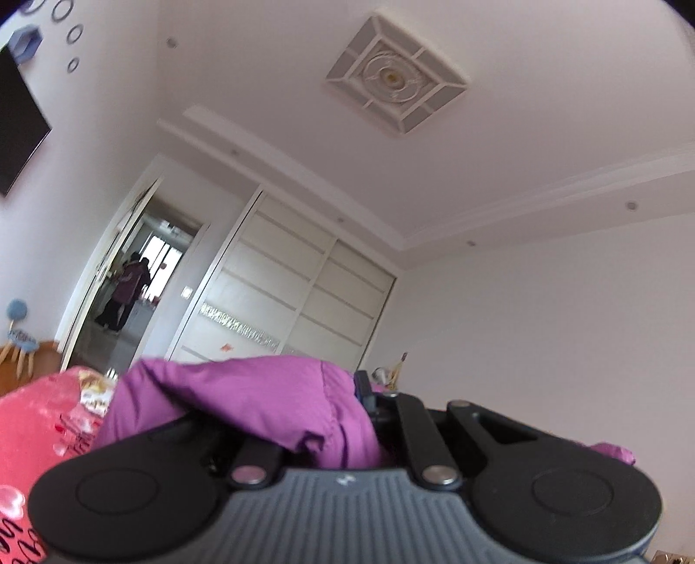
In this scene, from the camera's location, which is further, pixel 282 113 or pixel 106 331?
pixel 106 331

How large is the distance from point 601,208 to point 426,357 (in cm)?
150.1

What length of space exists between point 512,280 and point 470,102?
1.085 m

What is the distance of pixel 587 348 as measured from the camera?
120.0cm

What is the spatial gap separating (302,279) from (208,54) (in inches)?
76.24

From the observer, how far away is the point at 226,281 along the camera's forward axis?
2.468 meters

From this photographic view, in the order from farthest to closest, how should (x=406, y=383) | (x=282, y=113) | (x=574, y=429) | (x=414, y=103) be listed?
(x=406, y=383) → (x=282, y=113) → (x=414, y=103) → (x=574, y=429)

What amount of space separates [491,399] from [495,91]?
5.073ft

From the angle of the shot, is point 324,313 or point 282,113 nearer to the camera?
point 282,113

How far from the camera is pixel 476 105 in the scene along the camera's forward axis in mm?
1255

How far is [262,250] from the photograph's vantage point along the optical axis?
8.532 feet

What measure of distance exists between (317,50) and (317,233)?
1.660m

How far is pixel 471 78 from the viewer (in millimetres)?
1120

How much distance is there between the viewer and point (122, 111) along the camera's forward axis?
1.555m

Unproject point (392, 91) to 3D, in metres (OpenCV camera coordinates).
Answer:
(0.227, -1.065, 1.344)

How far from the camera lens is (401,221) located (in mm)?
2522

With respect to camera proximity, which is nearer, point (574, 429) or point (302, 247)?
point (574, 429)

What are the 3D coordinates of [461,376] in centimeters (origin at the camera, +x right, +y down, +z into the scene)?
(69.1, 42.0, 184.4)

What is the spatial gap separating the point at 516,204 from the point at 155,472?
2047 mm

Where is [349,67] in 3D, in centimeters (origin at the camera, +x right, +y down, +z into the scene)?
(1.7, -118.8, 129.0)

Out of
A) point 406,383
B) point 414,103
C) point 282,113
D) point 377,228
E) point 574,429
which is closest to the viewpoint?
point 574,429

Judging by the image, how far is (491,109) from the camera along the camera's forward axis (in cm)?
122.9

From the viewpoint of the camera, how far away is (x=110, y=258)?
84.73 inches
